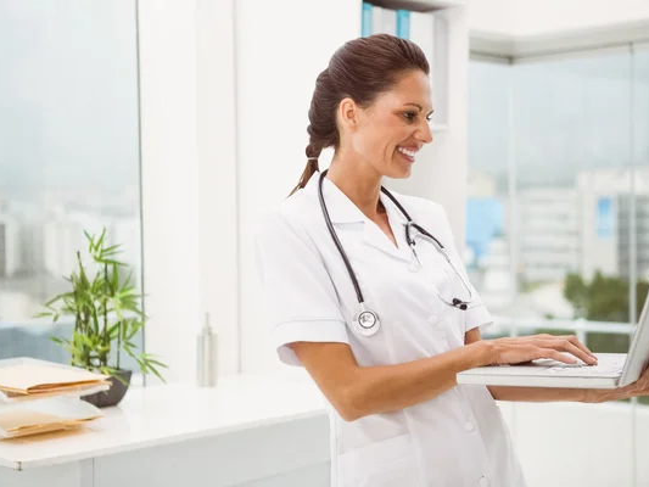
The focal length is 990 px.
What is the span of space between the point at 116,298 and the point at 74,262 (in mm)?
417

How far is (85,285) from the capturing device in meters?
2.73

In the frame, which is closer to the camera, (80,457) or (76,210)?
(80,457)

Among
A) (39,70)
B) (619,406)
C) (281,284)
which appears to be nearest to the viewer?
(281,284)

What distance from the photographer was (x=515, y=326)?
14.8 ft

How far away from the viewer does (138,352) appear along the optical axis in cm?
321

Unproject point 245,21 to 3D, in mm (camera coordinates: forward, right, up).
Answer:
(3186, -255, 716)

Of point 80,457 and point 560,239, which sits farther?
point 560,239

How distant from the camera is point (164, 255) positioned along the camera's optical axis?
323cm

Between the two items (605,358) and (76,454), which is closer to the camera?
(605,358)

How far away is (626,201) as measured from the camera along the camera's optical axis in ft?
13.9

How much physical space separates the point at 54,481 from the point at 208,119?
143 cm

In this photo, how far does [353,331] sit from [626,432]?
2.92 meters

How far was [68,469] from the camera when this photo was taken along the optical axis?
82.6 inches

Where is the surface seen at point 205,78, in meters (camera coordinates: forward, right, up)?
(3.16, -0.38, 0.53)

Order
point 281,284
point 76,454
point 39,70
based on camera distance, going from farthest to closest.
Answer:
point 39,70 → point 76,454 → point 281,284

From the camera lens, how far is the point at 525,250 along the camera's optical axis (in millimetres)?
4518

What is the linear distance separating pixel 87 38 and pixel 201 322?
965 millimetres

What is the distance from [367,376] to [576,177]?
308 centimetres

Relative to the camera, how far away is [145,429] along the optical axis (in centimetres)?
236

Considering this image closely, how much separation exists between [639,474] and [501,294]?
3.22ft

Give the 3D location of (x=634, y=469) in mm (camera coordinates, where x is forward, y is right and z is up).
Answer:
(4164, 1315, -957)

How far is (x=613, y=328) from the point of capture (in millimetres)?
4297
